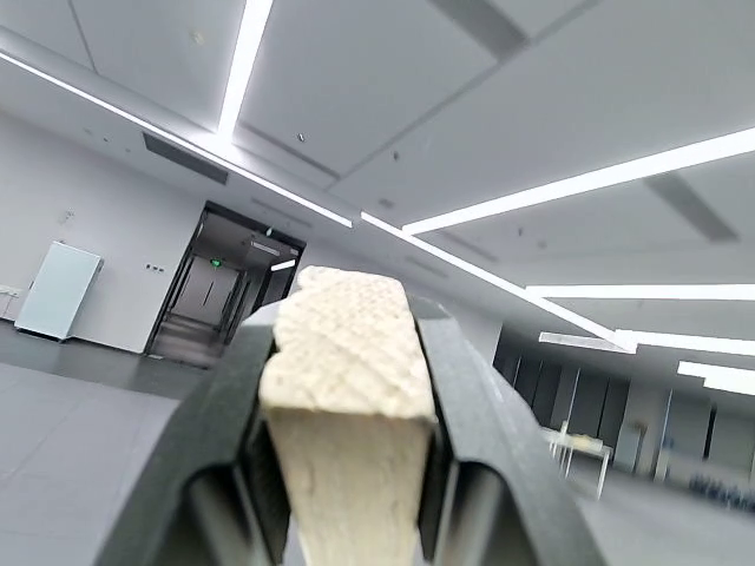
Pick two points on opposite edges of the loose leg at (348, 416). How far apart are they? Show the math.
True span ≈ 2.9 cm
Endpoints: (264, 416), (434, 416)
Apparent span = 434 - 264 = 170 px
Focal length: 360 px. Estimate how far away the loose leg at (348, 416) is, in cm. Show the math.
Distance = focal length * true span / apparent span = 360 * 2.9 / 170 = 6.1 cm
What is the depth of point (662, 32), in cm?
133.2
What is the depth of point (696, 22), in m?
1.258
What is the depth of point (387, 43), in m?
1.792
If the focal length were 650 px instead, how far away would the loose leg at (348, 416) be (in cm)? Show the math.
Distance = focal length * true span / apparent span = 650 * 2.9 / 170 = 11.1 cm
